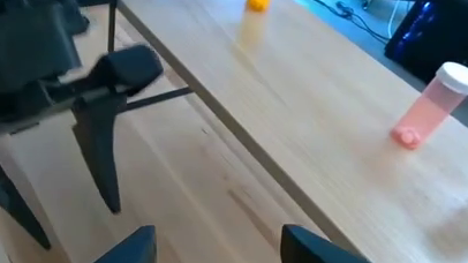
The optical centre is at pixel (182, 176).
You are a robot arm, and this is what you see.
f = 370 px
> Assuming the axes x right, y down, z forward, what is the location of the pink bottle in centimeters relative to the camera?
[17.2, -6.0, 24.1]
